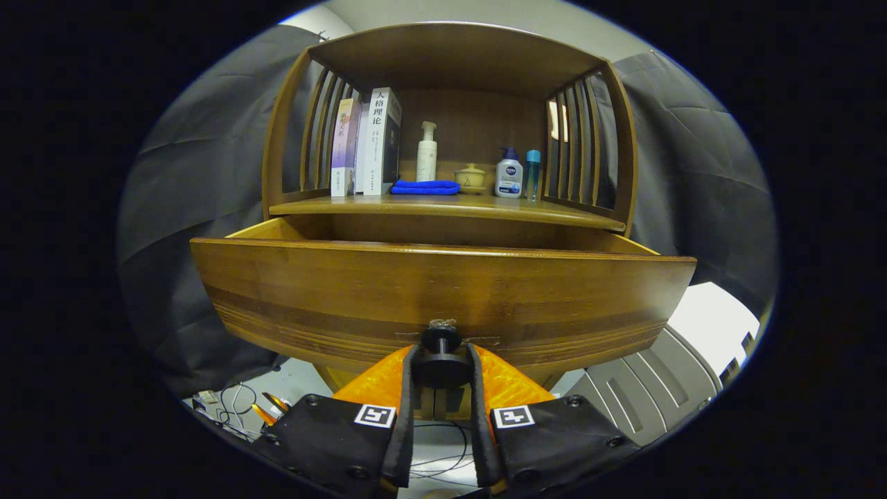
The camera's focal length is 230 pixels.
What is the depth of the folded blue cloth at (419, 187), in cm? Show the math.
Real size ≈ 13.4 cm
Endpoints: (391, 187), (460, 188)
Apparent size = √((460 − 391)² + (188 − 187)²) = 69 px
Depth = focal length × real size ÷ apparent size = 230 × 13.4 ÷ 69 = 44.7 cm
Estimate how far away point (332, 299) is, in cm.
13.5
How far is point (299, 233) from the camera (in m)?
0.309
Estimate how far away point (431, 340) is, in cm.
13.3
